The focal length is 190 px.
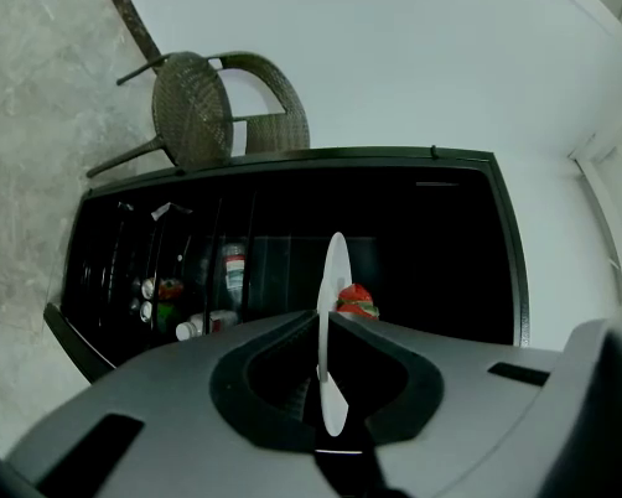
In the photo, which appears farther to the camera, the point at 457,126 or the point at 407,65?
the point at 457,126

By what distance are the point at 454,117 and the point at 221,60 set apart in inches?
40.80

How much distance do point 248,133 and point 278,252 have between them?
54.2cm

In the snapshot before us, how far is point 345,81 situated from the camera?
0.557 meters

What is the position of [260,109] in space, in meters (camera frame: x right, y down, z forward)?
(-0.225, -0.595, 0.661)

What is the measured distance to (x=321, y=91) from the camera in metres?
0.607

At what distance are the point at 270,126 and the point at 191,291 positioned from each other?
0.687 meters

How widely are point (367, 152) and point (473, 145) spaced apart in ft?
3.595

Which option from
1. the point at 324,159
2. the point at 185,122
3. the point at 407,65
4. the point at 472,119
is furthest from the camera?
the point at 472,119

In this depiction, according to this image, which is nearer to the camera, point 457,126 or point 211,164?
point 211,164

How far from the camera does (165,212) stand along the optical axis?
0.334 m

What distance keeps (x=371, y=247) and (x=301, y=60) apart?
720 millimetres

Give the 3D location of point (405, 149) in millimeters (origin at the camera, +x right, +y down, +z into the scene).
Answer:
(127, -130, 209)

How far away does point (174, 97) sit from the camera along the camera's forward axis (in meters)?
0.326

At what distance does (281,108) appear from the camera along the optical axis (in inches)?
25.60

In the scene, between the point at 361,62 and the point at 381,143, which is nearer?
the point at 361,62

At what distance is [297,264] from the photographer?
1.618 ft

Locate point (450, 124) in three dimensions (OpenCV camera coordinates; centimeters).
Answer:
(69.6, -59.9, 66.2)

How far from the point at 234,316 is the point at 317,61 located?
2.966ft

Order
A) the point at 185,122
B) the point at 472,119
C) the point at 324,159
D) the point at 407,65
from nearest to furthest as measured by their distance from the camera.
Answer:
the point at 324,159 → the point at 185,122 → the point at 407,65 → the point at 472,119

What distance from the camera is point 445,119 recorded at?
25.37 inches

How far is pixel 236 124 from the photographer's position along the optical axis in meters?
0.662

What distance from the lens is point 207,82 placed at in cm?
43.1
